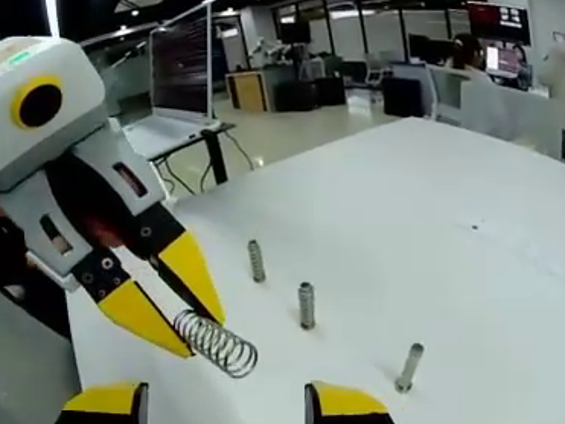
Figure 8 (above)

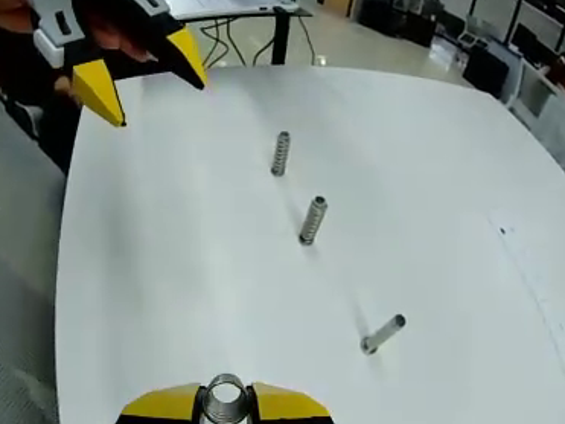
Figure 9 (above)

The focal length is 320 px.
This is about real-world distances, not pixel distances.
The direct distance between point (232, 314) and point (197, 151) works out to 0.23 metres.
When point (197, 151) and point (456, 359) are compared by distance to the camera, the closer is point (456, 359).
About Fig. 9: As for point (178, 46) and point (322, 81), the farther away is point (322, 81).
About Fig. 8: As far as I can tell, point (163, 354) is 0.31 metres from the camera.
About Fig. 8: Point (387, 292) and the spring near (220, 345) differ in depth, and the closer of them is the spring near (220, 345).
